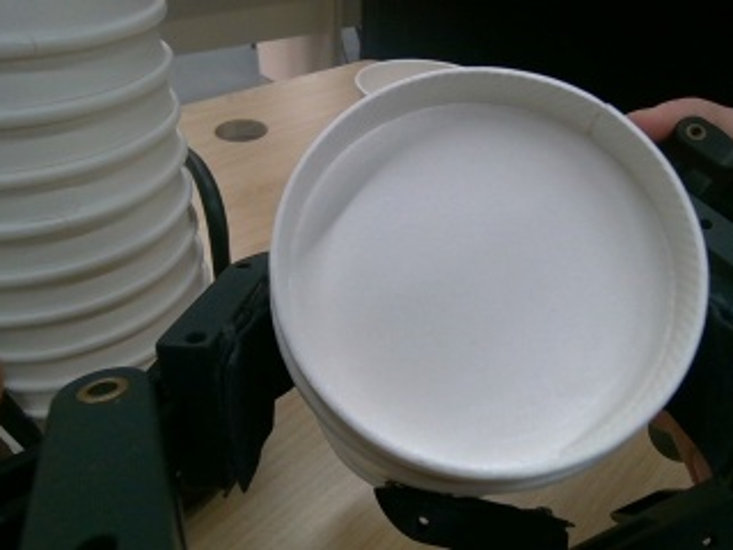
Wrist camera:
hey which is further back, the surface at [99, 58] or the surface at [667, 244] The surface at [99, 58].
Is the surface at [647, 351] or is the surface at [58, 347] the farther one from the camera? The surface at [58, 347].
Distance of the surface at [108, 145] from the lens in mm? 130 mm.
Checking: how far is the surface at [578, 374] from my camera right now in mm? 75 mm.
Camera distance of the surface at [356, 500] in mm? 219 mm.
